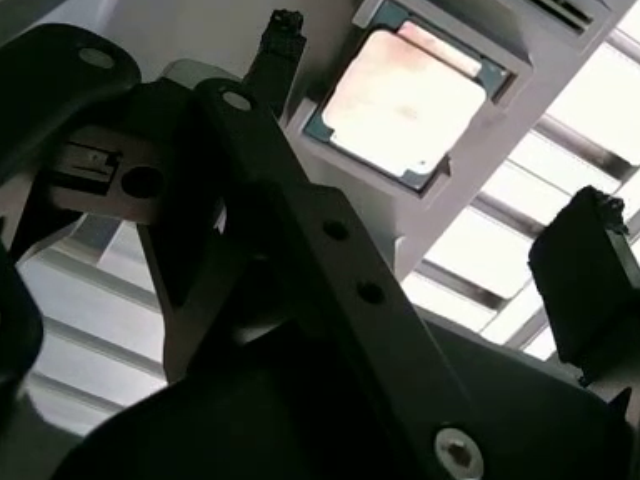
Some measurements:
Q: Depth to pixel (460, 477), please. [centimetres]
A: Depth: 6.3 cm.
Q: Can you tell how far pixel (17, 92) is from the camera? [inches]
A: The depth is 3.5 in.
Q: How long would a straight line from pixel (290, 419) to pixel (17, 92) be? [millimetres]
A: They're about 55 mm apart.
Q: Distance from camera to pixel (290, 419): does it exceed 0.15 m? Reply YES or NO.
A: NO
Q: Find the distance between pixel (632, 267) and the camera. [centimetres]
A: It's 12.6 cm away.
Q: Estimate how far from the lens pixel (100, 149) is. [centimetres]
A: Depth: 9.7 cm.
